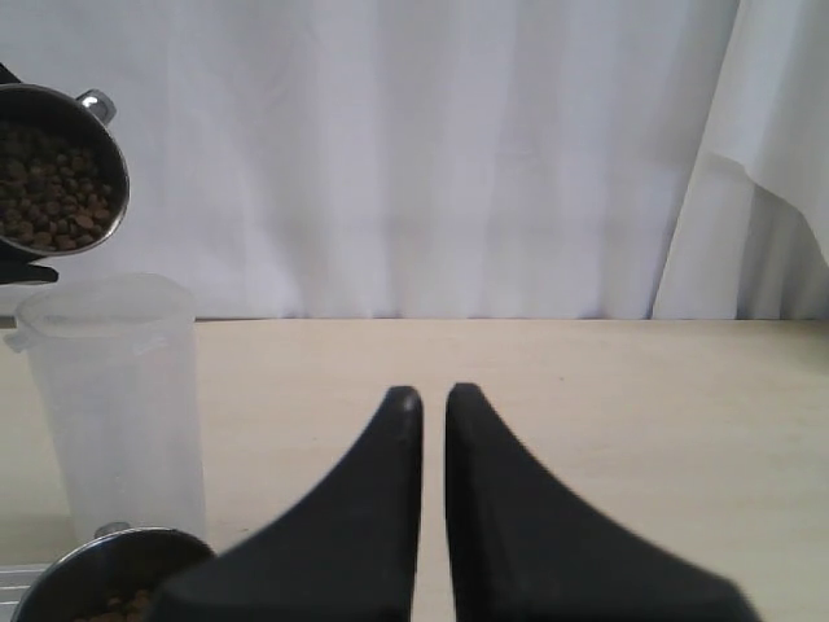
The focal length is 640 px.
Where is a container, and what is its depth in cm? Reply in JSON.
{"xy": [110, 342], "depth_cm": 30.1}
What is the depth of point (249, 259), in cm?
70.7
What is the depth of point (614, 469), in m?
0.495
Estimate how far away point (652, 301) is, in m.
0.753
